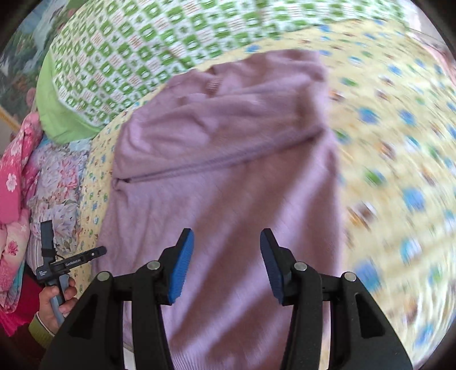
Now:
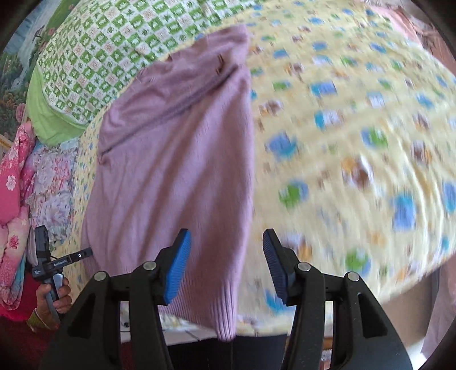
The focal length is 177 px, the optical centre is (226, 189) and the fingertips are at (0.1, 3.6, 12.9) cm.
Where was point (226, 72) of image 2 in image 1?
[308, 130]
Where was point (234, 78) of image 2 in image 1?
[320, 145]
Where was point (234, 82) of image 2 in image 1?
[321, 153]
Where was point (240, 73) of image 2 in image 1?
[328, 140]
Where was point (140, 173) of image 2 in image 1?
[171, 233]
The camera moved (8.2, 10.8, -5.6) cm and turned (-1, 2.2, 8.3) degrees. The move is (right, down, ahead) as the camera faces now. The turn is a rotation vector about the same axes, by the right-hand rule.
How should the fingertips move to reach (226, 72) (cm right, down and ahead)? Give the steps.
In image 1: (308, 130)
Lens distortion: too large to triangulate
Depth ≈ 24.7 cm
Right of the camera ≈ -0.1 cm
Down from the camera ≈ -19.5 cm
Offset = (right, down, depth) − fingertips = (-0.1, -19.5, 24.7) − (0.1, 3.6, 12.9) = (-0.2, -23.1, 11.8) cm
Between the fingers? no
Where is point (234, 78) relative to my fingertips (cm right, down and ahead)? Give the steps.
In image 1: (320, 145)
Lens distortion: too large to triangulate
Depth ≈ 24.1 cm
Right of the camera ≈ 1.2 cm
Down from the camera ≈ -17.7 cm
Offset = (right, down, depth) − fingertips = (1.2, -17.7, 24.1) − (0.1, 3.6, 12.9) = (1.1, -21.3, 11.2) cm
Between the fingers? no
